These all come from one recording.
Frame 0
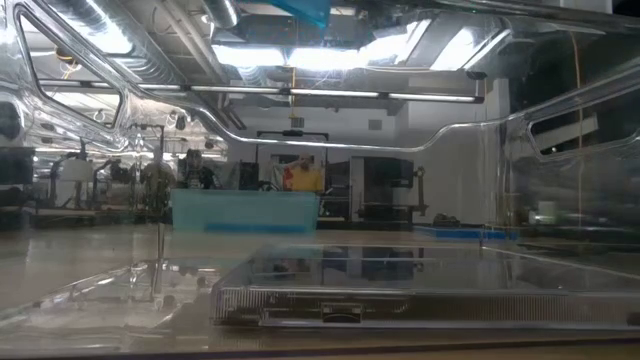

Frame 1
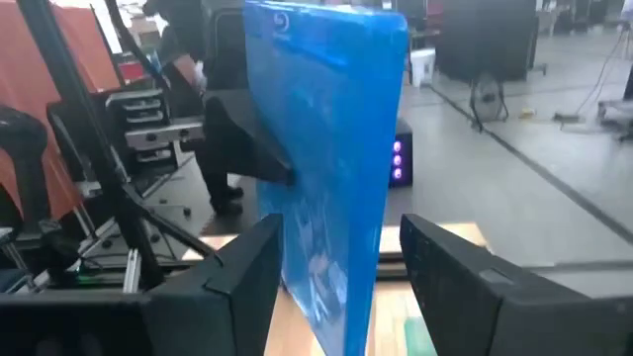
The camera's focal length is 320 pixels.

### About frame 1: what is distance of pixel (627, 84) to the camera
Roughly 12.0 feet from the viewpoint.

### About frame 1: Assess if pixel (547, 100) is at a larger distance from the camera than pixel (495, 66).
No

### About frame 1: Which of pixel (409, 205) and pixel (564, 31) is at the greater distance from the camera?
It would be pixel (564, 31).

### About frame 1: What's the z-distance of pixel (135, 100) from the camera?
It's roughly 0.7 feet from the lens.

